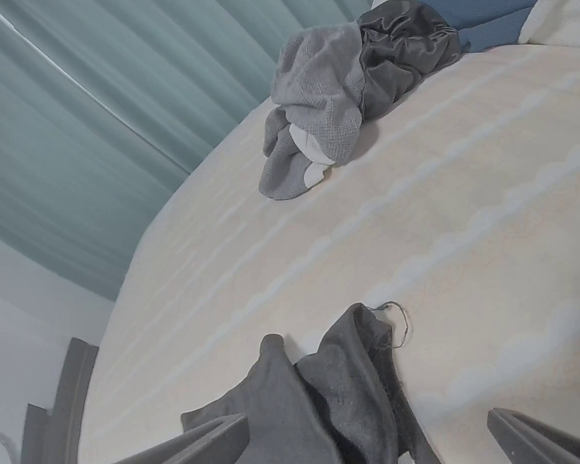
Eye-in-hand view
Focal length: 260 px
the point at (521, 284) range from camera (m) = 0.095
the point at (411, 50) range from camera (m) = 0.272
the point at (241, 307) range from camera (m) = 0.267
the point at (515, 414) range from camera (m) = 0.052
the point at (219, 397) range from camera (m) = 0.216
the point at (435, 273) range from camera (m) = 0.135
